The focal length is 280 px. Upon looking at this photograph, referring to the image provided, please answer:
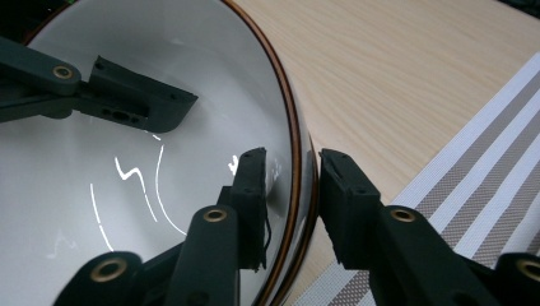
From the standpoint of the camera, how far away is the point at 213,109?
14.5 centimetres

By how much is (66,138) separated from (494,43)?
432mm

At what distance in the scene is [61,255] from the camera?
13.6 centimetres

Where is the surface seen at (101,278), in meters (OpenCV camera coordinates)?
(-0.032, 0.024, 0.052)

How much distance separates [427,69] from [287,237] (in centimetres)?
29.2

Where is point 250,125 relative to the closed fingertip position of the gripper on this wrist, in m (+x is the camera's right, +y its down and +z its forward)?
(-0.018, -0.019, 0.020)

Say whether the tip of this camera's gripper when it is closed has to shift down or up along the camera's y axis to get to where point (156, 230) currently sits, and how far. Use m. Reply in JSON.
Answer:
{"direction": "down", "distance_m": 0.039}

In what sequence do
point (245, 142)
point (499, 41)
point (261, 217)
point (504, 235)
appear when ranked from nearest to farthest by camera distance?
point (261, 217)
point (245, 142)
point (504, 235)
point (499, 41)

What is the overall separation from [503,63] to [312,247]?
0.309 m

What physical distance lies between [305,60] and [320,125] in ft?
0.287

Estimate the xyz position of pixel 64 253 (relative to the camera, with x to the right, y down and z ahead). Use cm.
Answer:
(-10.3, 5.0, 13.7)

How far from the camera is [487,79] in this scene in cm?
28.8

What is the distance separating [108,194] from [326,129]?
17.0cm

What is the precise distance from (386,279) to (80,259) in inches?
5.93

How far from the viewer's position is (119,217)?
161 mm

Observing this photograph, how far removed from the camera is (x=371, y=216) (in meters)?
0.071

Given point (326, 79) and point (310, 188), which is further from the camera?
point (326, 79)

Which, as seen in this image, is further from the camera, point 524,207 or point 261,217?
point 524,207

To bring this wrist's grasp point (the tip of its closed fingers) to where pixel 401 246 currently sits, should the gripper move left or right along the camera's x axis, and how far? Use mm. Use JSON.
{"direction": "right", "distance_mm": 18}

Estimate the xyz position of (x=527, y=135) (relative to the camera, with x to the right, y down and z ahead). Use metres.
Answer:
(0.233, -0.015, 0.248)

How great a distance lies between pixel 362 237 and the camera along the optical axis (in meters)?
0.071

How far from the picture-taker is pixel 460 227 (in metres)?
0.197

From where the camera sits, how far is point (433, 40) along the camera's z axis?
12.67 inches

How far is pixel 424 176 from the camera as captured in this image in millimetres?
219

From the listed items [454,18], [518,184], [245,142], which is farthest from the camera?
[454,18]

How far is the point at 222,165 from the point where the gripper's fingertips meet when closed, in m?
0.056

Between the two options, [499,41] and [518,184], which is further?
[499,41]
